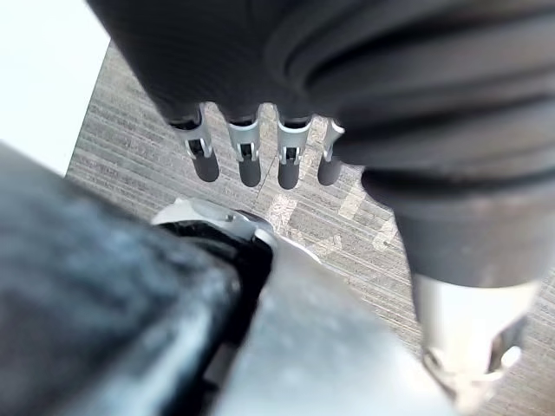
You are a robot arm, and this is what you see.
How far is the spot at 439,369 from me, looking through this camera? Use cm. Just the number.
8.5

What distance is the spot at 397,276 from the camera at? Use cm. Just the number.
71.4

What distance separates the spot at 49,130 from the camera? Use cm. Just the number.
54.7

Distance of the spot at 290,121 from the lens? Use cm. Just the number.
13.1

